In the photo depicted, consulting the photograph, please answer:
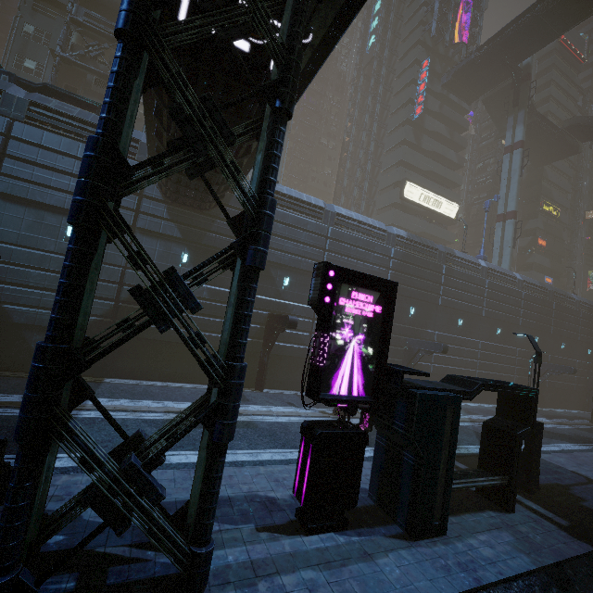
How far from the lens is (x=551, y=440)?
18.8 metres

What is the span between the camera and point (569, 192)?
5362 centimetres

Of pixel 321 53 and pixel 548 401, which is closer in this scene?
pixel 321 53

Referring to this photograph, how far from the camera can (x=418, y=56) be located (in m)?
41.4

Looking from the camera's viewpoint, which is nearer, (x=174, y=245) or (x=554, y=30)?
(x=174, y=245)

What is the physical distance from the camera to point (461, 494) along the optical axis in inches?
380

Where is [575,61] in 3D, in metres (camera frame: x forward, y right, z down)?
(55.22, 52.03, -43.74)

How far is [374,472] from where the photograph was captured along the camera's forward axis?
27.7 ft

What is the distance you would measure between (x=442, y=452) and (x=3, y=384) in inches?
659

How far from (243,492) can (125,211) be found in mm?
15166

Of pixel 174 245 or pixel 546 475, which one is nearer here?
pixel 546 475

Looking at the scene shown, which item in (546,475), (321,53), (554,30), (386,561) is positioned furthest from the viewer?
(554,30)

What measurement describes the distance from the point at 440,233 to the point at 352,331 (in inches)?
1635

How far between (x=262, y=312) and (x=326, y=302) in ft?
42.0

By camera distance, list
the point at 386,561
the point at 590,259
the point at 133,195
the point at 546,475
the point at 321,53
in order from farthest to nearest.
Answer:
the point at 590,259 > the point at 133,195 > the point at 546,475 > the point at 321,53 > the point at 386,561

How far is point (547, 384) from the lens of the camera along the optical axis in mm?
32875

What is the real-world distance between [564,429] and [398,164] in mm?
34573

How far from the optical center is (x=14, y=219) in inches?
568

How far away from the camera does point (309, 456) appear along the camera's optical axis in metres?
6.75

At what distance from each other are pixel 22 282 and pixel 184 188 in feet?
29.8

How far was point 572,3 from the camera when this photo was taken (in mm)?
30109

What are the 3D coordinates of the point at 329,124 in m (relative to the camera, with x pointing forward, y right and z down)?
(67.31, 7.47, -39.02)

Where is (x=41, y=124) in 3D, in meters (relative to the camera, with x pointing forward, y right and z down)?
(15.04, -12.95, -8.72)
